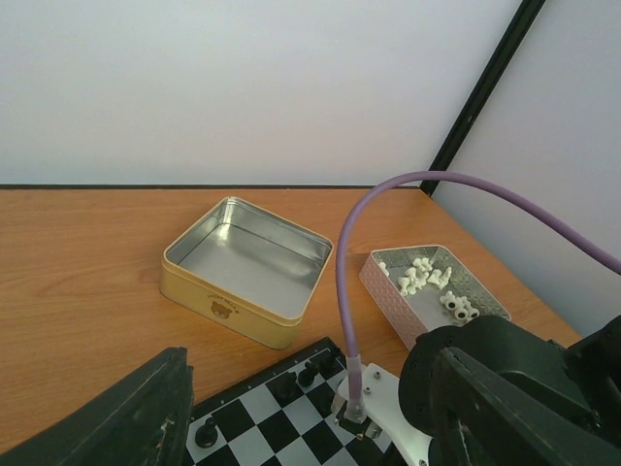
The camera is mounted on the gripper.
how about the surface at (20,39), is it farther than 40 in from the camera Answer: No.
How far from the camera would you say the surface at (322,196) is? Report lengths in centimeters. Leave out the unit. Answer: 78.3
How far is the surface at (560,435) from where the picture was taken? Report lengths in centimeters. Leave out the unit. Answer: 5.3
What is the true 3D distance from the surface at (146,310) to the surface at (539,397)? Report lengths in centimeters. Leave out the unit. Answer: 40.5
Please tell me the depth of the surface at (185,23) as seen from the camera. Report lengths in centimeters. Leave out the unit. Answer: 52.8
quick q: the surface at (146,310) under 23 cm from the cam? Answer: No.
